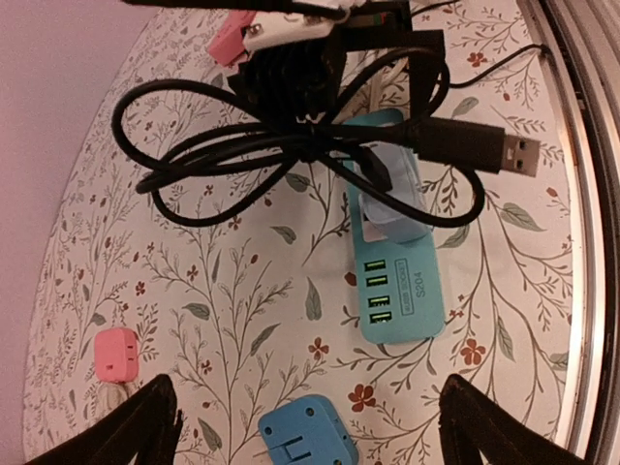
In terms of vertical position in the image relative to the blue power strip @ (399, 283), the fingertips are further down.
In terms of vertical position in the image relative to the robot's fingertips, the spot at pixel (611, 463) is further down.
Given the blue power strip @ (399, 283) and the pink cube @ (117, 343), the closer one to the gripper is the blue power strip.
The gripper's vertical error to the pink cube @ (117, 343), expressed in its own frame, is 141 mm down.
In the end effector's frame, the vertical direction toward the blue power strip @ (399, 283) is down.
